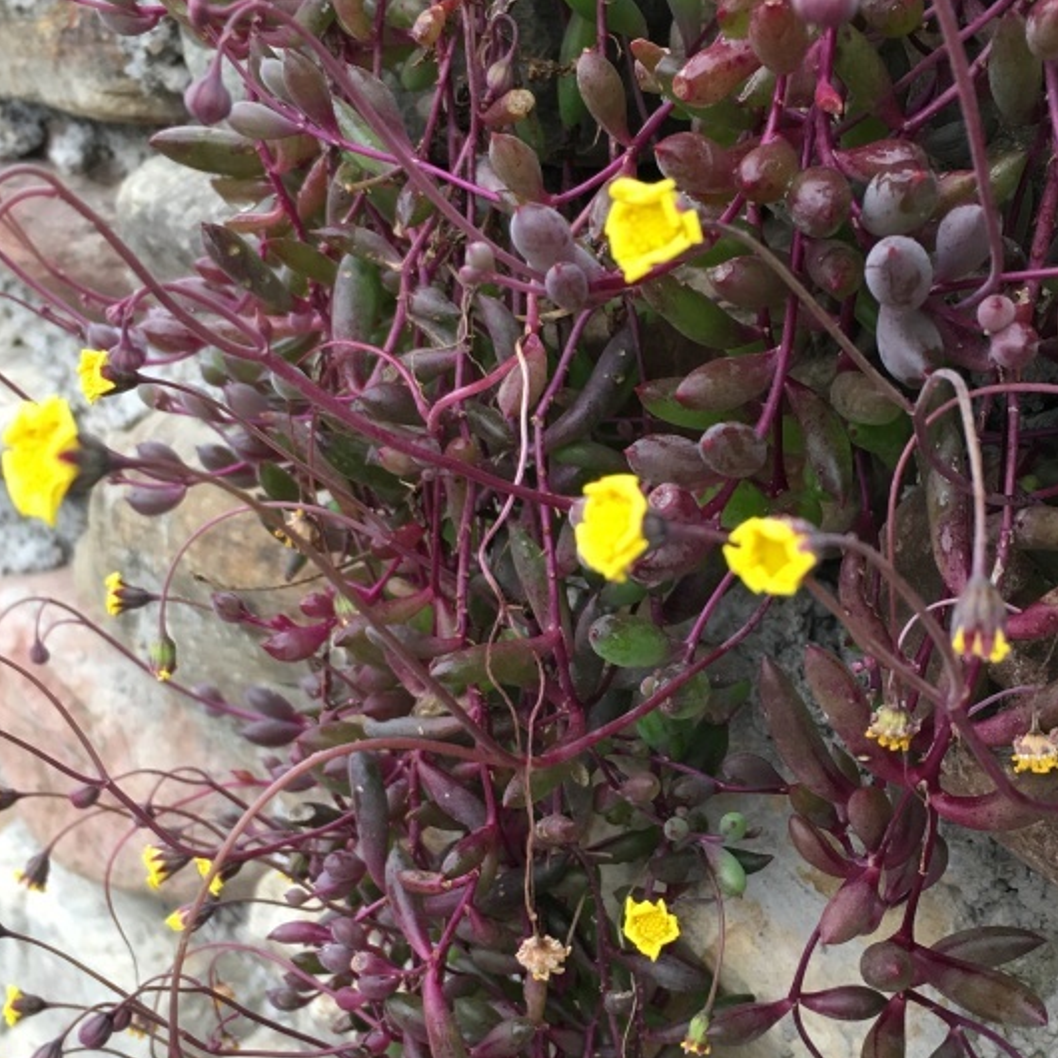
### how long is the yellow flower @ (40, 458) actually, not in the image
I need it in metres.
0.019 m

